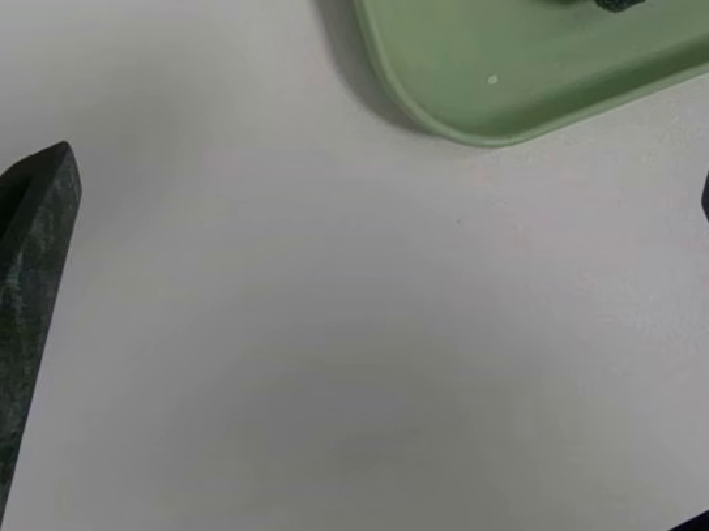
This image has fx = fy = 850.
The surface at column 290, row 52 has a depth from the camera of 21.6 cm.
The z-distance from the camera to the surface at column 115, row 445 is 22.0 cm.
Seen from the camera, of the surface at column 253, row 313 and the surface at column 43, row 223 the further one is the surface at column 253, row 313.
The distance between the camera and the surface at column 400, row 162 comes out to 23.0 cm.
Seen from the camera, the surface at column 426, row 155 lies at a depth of 23.2 cm.
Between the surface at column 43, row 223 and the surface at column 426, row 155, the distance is 14.1 cm.
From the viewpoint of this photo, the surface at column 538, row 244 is 24.7 cm away.
